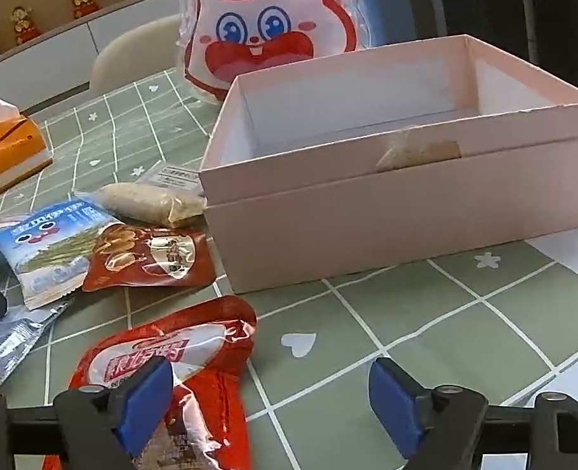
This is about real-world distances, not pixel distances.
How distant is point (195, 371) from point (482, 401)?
116 mm

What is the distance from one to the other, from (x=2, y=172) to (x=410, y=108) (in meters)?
0.485

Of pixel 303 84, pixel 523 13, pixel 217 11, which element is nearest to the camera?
pixel 303 84

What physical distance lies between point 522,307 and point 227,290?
0.477 feet

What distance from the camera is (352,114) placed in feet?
1.273

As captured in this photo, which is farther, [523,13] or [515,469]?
[523,13]

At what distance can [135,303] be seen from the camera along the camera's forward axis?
25.4cm

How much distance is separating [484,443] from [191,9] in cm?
54.3

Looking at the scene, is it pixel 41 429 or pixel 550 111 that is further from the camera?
pixel 550 111

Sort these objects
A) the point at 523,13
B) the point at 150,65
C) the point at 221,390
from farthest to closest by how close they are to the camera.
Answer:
the point at 523,13, the point at 150,65, the point at 221,390

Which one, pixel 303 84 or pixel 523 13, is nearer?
pixel 303 84

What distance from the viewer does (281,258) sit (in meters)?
0.229

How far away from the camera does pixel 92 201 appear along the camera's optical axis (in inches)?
13.93

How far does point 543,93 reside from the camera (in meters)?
0.244

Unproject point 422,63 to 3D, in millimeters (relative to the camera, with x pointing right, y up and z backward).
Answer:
(112, 143, -366)

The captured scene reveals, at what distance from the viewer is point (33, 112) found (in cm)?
130.0

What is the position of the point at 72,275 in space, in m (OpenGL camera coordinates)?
(-0.132, -0.024, -0.269)

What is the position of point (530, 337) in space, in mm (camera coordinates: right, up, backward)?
(98, -40, -170)

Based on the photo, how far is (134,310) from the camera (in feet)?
0.817

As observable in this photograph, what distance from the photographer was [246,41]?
0.487 metres

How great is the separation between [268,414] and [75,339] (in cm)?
12.8

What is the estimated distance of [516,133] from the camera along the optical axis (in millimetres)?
196

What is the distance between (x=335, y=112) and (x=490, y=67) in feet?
0.441
